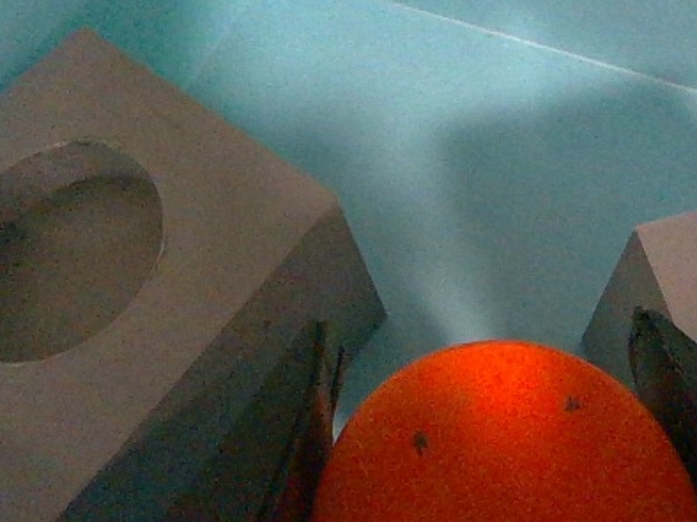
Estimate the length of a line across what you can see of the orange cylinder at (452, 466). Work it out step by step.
Physical span ≈ 4.1 cm
Edges: (326, 466), (683, 466)
Span in the image = 683 − 326 = 357 px
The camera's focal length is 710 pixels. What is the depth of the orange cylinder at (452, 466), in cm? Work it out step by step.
Depth = focal length × physical span / span in the image = 710 × 4.1 / 357 = 8.2 cm
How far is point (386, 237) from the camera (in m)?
0.23
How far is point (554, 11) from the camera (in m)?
0.25
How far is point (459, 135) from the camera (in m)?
0.25
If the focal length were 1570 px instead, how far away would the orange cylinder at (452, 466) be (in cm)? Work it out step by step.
Depth = focal length × physical span / span in the image = 1570 × 4.1 / 357 = 18.0 cm
